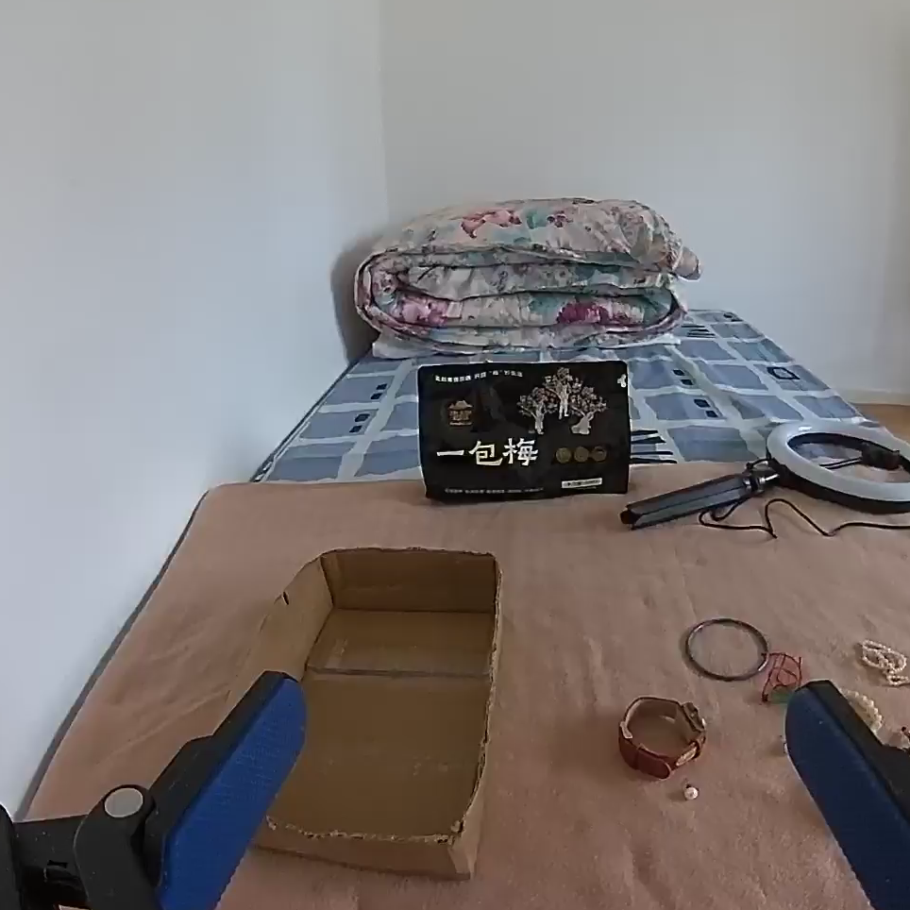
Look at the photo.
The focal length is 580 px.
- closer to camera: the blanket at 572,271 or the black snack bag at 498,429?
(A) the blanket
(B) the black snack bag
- B
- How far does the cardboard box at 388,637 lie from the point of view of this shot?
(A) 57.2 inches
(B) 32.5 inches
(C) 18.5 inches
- C
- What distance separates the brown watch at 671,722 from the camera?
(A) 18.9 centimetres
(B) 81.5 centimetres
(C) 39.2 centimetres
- C
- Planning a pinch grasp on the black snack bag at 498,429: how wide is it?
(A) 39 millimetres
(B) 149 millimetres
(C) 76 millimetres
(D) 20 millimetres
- B
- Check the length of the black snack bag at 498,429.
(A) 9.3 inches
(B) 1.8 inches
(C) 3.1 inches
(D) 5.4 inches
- A
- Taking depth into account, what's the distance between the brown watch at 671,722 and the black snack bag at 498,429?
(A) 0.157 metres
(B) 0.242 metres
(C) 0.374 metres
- C
